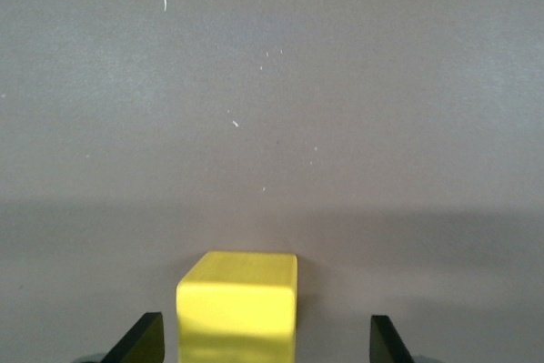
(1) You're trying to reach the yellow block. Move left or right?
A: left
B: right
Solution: A: left
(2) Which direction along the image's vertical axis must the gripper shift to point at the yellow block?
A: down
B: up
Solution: B: up
